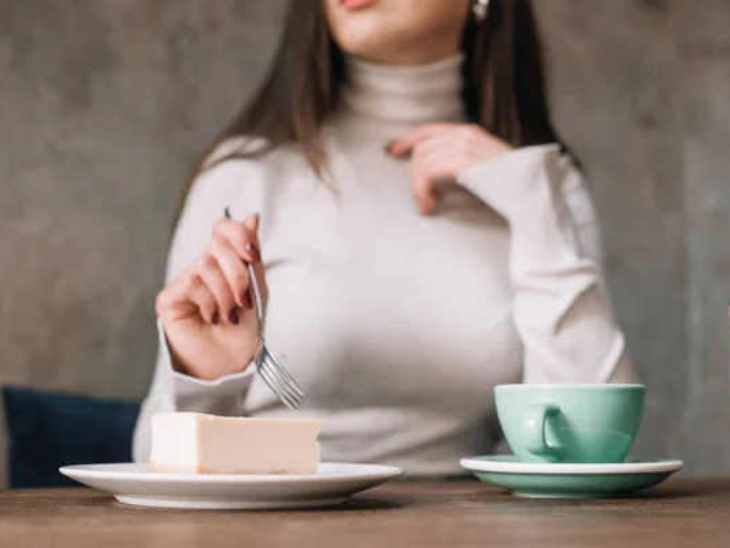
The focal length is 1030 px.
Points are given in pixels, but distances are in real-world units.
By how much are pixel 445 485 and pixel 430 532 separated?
1.30 ft

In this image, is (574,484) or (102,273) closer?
(574,484)

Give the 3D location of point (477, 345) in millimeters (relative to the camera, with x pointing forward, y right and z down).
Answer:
(1366, 150, 96)

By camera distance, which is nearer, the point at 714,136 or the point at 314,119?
the point at 314,119

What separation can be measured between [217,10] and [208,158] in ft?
1.21

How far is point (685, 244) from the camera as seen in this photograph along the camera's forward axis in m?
1.97

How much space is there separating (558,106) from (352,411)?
0.84 metres

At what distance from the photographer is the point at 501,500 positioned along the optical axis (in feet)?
2.41

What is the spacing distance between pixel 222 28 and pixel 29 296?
1.82 feet

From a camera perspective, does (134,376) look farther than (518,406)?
Yes

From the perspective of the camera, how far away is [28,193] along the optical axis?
5.36 ft

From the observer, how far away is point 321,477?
0.61 m

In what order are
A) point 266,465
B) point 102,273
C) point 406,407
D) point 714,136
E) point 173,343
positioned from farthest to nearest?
point 714,136, point 102,273, point 406,407, point 173,343, point 266,465

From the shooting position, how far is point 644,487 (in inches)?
30.1

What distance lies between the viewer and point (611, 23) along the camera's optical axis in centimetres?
196

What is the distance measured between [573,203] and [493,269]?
0.53 ft

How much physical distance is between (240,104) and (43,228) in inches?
15.2

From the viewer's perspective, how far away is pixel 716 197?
1.98 m

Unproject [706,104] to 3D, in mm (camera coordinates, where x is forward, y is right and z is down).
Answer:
(1994, 665, -330)

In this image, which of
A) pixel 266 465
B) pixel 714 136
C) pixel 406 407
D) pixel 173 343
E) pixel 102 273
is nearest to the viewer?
pixel 266 465

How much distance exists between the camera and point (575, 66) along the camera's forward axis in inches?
76.0

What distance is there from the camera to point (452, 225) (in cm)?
145

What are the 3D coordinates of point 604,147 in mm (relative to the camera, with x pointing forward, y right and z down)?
(1926, 451, -238)
